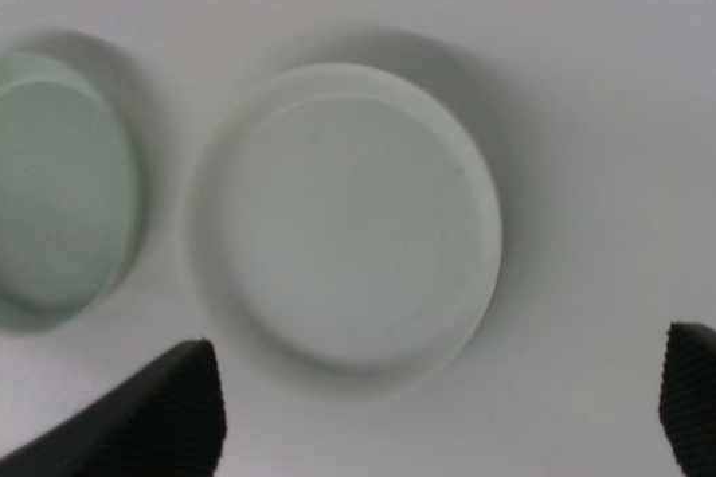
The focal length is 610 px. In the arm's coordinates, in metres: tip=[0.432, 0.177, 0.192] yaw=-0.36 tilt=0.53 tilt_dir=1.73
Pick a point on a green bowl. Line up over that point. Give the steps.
Green bowl: pixel (53, 182)
Going straight down, the gripper lands at: (542, 340)
Gap right in the picture: about -0.315 m
Gap up in the picture: about 0.097 m
Picture right, in the arm's axes = (cos(yaw), sin(yaw)) = (cos(-0.36), sin(-0.36)) = (0.936, -0.352)
Picture up, in the arm's axes = (-sin(yaw), cos(yaw)) = (0.352, 0.936)
Move = gap right * picture right + gap up * picture up = -0.315 * (0.936, -0.352) + 0.097 * (0.352, 0.936) = (-0.261, 0.202) m
New position = tip + move = (0.432, 0.177) + (-0.261, 0.202) = (0.171, 0.379) m
Length of the move = sqrt((-0.261)^2 + 0.202^2) = 0.330 m
Lined up to begin with (within 0.02 m)? 0.330 >= 0.02, so no
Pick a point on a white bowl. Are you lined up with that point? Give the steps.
White bowl: pixel (349, 223)
Going straight down, the gripper lands at: (542, 340)
Gap right in the picture: about -0.104 m
Gap up in the picture: about 0.062 m
Picture right, in the arm's axes = (cos(yaw), sin(yaw)) = (cos(-0.36), sin(-0.36)) = (0.936, -0.352)
Picture up, in the arm's axes = (-sin(yaw), cos(yaw)) = (0.352, 0.936)
Move = gap right * picture right + gap up * picture up = -0.104 * (0.936, -0.352) + 0.062 * (0.352, 0.936) = (-0.076, 0.095) m
New position = tip + move = (0.432, 0.177) + (-0.076, 0.095) = (0.356, 0.272) m
Length of the move = sqrt((-0.076)^2 + 0.095^2) = 0.122 m
Lined up (within 0.02 m)? 0.122 >= 0.02, so no
